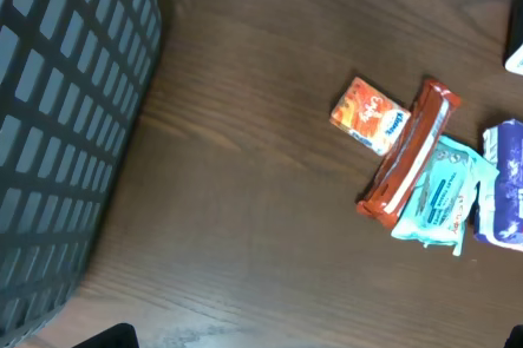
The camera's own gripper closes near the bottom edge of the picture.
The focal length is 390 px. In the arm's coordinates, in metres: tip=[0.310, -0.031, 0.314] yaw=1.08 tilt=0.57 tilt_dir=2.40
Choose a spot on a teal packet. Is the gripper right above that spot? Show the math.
Teal packet: at (440, 202)
Going straight down, the gripper lands at: (269, 269)
Gap right in the picture ≈ 0.180 m
Gap up in the picture ≈ 0.075 m
Picture right, in the arm's axes = (cos(yaw), sin(yaw)) = (cos(1.08), sin(1.08)) = (0.471, 0.882)
Picture up, in the arm's axes = (-sin(yaw), cos(yaw)) = (-0.882, 0.471)
Move = gap right × picture right + gap up × picture up = 0.180 × (0.471, 0.882) + 0.075 × (-0.882, 0.471) = (0.019, 0.194) m
New position = tip + move = (0.310, -0.031) + (0.019, 0.194) = (0.329, 0.163) m
Length of the move = √(0.019² + 0.194²) = 0.195 m
Lined up (within 0.02 m)? 0.195 ≥ 0.02, so no
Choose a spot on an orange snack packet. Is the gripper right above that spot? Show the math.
Orange snack packet: at (383, 203)
Going straight down, the gripper lands at: (269, 269)
Gap right in the picture ≈ 0.119 m
Gap up in the picture ≈ 0.073 m
Picture right, in the arm's axes = (cos(yaw), sin(yaw)) = (cos(1.08), sin(1.08)) = (0.471, 0.882)
Picture up, in the arm's axes = (-sin(yaw), cos(yaw)) = (-0.882, 0.471)
Move = gap right × picture right + gap up × picture up = 0.119 × (0.471, 0.882) + 0.073 × (-0.882, 0.471) = (-0.008, 0.139) m
New position = tip + move = (0.310, -0.031) + (-0.008, 0.139) = (0.302, 0.108) m
Length of the move = √((-0.008)² + 0.139²) = 0.139 m
Lined up (within 0.02 m)? 0.139 ≥ 0.02, so no
